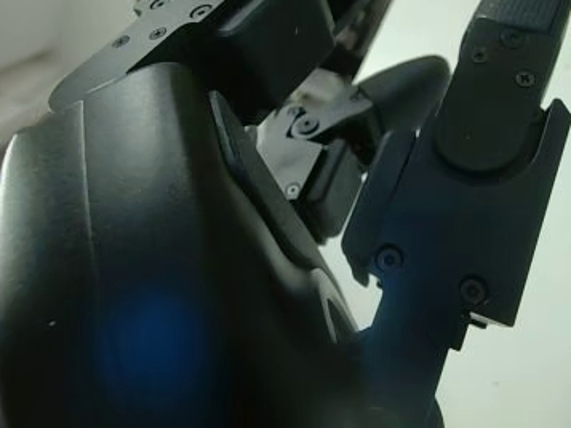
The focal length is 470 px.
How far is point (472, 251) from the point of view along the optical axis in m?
0.07

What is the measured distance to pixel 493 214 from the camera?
73mm

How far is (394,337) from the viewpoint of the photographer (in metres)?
0.07

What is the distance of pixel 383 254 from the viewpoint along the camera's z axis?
0.08m
